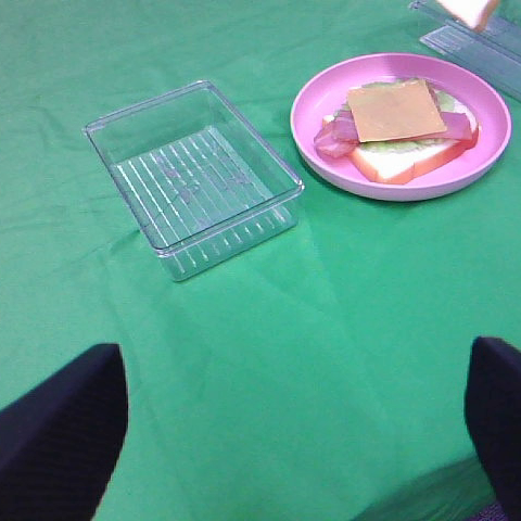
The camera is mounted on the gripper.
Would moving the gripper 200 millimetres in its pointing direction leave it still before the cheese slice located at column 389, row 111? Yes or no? yes
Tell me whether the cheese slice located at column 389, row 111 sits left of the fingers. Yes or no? no
